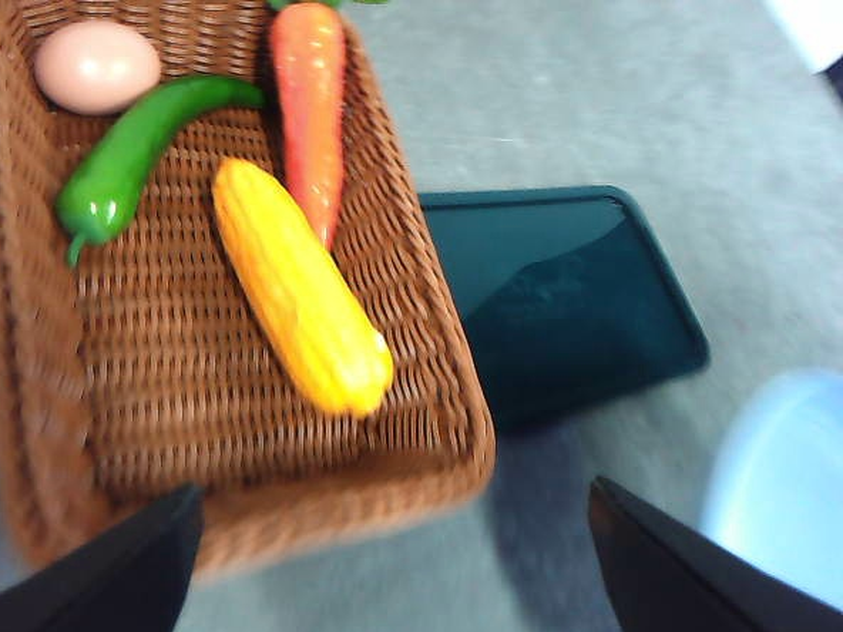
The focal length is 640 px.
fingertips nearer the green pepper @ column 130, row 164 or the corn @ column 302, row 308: corn
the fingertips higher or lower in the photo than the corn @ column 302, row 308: lower
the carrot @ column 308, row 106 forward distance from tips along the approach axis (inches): 10
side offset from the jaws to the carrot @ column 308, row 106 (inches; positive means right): -2
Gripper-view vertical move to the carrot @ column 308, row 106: up
